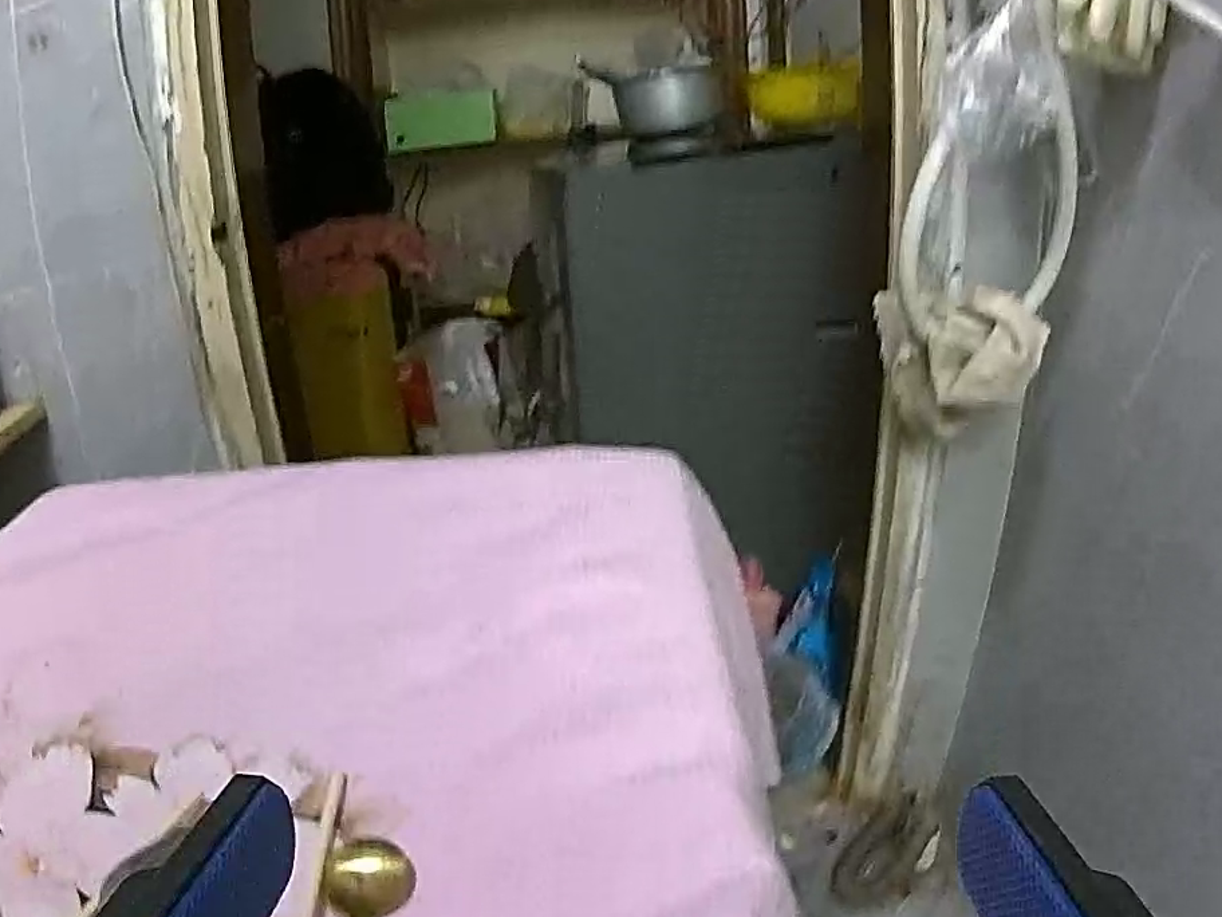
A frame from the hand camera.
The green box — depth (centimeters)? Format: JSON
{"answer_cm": 160.2}
